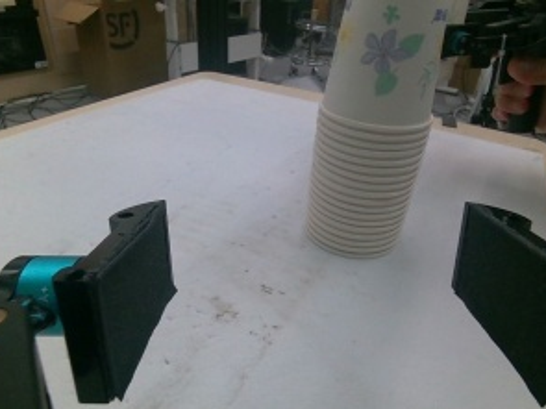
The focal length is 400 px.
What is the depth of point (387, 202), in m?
0.256
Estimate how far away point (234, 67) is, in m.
2.727
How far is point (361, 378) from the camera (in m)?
0.198
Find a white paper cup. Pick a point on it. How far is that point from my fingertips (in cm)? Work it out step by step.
Where the fingertips would meet: pixel (311, 248), depth ≈ 11.4 cm
White paper cup: pixel (391, 32), depth ≈ 20.9 cm
Ahead = object depth - fingertip depth = 20.9 - 11.4 = 9.5 cm
Right of the fingertips ≈ 5.0 cm
Down from the fingertips ≈ -10.6 cm
Total distance = sqrt(ahead^2 + right^2 + down^2) = sqrt(9.5^2 + 5.0^2 + (-10.6)^2) = 15.1 cm
